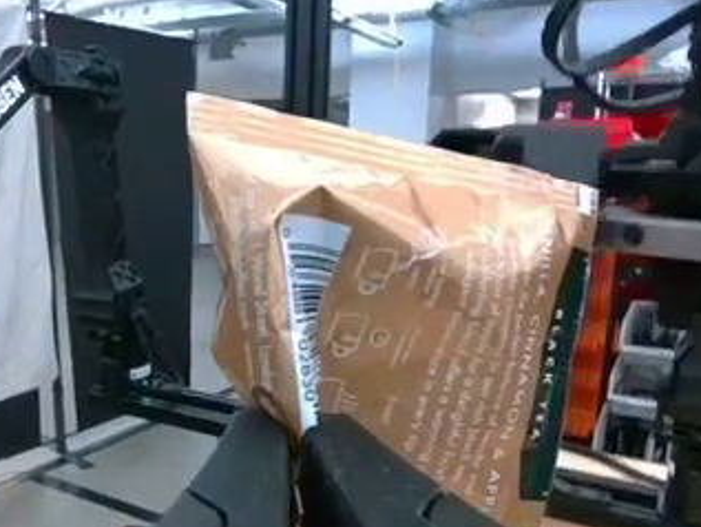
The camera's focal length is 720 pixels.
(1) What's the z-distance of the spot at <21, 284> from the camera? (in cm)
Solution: 241.2 centimetres
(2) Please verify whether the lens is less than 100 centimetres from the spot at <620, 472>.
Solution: yes
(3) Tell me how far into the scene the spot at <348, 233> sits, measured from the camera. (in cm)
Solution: 11.5 centimetres
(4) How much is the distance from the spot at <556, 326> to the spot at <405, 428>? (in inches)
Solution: 1.4 inches
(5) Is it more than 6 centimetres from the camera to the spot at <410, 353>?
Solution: yes
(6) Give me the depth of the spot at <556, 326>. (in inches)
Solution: 5.3 inches
